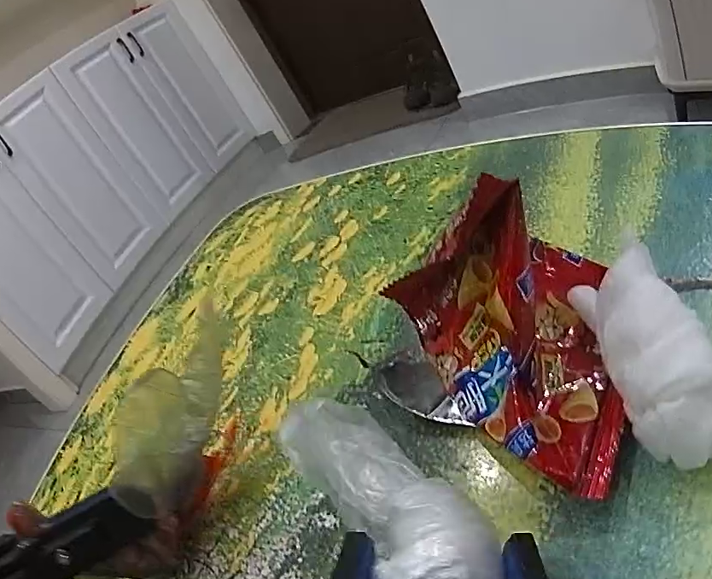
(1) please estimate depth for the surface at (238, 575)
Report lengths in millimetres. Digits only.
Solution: 155
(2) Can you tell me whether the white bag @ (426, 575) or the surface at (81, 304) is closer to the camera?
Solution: white bag @ (426, 575)
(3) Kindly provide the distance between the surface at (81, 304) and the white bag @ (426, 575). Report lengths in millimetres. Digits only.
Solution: 1862
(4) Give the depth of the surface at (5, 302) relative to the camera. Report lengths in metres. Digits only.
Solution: 1.436
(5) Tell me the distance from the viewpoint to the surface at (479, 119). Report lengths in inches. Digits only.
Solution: 62.0
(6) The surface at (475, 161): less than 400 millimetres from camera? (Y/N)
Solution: Y
